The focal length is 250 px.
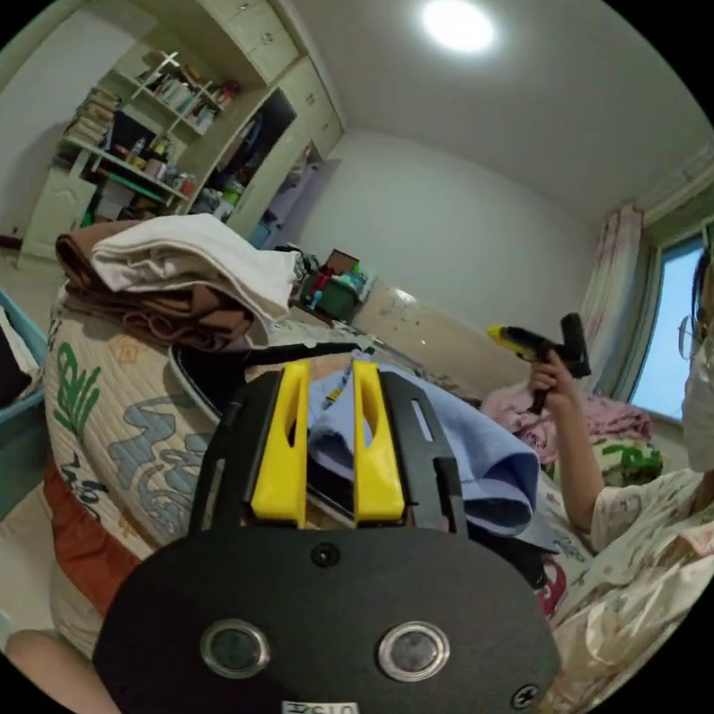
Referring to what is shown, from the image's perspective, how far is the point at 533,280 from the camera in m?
1.986

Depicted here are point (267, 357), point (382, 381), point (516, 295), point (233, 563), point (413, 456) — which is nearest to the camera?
point (233, 563)

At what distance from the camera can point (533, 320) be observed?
199.0 cm

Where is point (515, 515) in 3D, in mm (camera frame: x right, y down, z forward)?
(152, 145, 182)

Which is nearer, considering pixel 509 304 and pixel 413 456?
pixel 413 456

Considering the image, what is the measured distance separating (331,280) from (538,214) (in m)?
2.209

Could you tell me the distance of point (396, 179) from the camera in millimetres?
2239

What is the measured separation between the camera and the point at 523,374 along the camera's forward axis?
198.3 cm

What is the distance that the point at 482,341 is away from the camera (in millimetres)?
2069

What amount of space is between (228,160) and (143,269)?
215.7 cm

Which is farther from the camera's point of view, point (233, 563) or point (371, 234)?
point (371, 234)

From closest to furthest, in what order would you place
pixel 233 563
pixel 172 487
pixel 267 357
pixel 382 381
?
pixel 233 563, pixel 382 381, pixel 172 487, pixel 267 357

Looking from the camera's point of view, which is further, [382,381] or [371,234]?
[371,234]

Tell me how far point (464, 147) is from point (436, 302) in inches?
74.07

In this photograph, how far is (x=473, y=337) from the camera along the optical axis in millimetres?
2085

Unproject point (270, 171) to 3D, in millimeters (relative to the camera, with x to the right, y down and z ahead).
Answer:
(-756, -1718, 1876)

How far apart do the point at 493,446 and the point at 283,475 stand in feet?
0.655

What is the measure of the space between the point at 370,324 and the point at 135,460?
7.029 ft

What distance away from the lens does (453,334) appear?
83.19 inches

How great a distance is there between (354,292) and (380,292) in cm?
34.5

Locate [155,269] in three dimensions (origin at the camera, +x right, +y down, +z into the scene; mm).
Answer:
(-175, -78, 170)

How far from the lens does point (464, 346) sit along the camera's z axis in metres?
2.088

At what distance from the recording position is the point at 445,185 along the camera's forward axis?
214.1 cm
